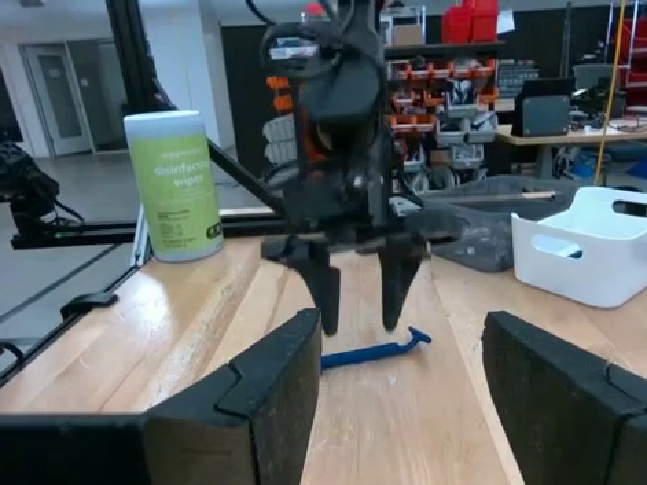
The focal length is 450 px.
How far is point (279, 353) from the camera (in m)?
0.080
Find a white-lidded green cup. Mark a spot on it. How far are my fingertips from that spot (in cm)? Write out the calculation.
Where the fingertips would meet: pixel (398, 325), depth ≈ 10.9 cm
White-lidded green cup: pixel (164, 132), depth ≈ 58.7 cm
Ahead = object depth − fingertip depth = 58.7 − 10.9 = 47.8 cm
Right of the fingertips ≈ -26.4 cm
Down from the fingertips ≈ -17.3 cm
Total distance = √(ahead² + right² + down²) = √(47.8² + (-26.4)² + (-17.3)²) = 57.3 cm
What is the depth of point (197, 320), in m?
0.496
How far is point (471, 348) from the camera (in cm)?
41.7
